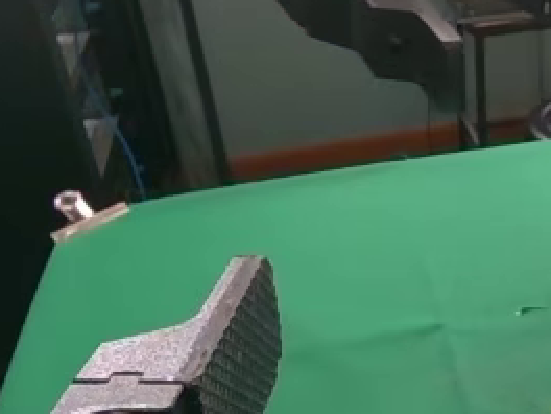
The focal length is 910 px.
Q: is pixel (172, 291) further away than 40 cm from cam
A: yes
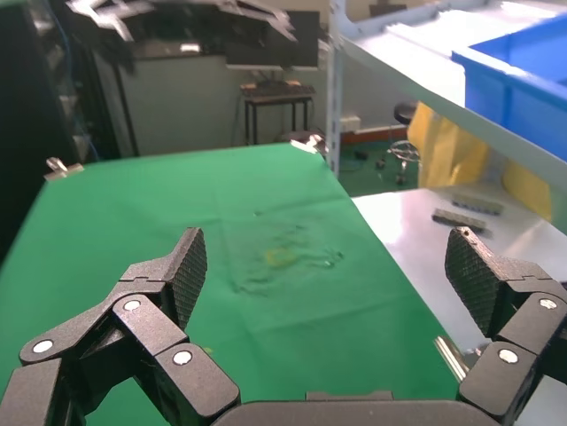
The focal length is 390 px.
Q: is pixel (51, 25) further away than 100 cm from cam
A: yes
